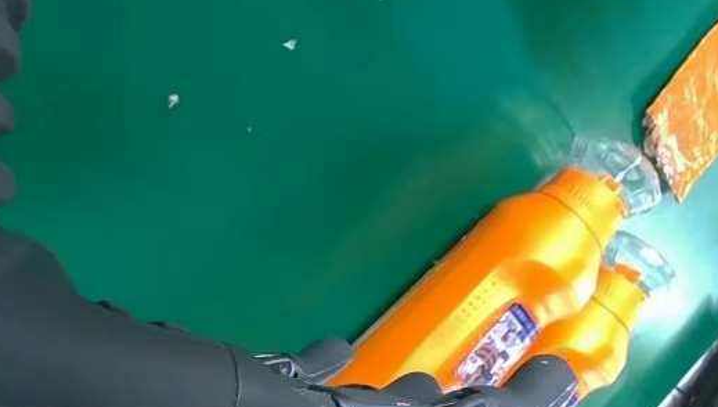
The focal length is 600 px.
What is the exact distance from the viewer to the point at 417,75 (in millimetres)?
297

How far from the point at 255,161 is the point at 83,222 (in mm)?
72

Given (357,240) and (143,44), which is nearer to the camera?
(143,44)

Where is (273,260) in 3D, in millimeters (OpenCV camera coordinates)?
(-41, 29, 300)

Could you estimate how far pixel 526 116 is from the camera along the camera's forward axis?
34.8cm

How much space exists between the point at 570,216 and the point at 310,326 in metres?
0.16

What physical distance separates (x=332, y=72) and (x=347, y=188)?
0.199 ft

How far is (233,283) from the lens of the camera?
294mm

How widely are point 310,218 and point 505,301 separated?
0.367 ft

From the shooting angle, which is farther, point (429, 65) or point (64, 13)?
point (429, 65)

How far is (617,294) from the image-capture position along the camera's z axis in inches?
15.96

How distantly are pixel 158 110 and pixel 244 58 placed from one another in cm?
3.9

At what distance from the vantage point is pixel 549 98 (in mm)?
352

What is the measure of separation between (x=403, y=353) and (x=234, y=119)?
141 mm

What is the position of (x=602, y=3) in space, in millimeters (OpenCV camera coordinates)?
(143, -117, 341)

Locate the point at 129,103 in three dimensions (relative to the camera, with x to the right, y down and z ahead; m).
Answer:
(-0.085, -0.037, 0.235)

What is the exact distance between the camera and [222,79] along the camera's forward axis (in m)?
0.25

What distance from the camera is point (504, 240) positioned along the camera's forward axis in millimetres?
319

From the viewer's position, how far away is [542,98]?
0.35 m

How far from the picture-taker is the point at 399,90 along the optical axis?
29.5cm
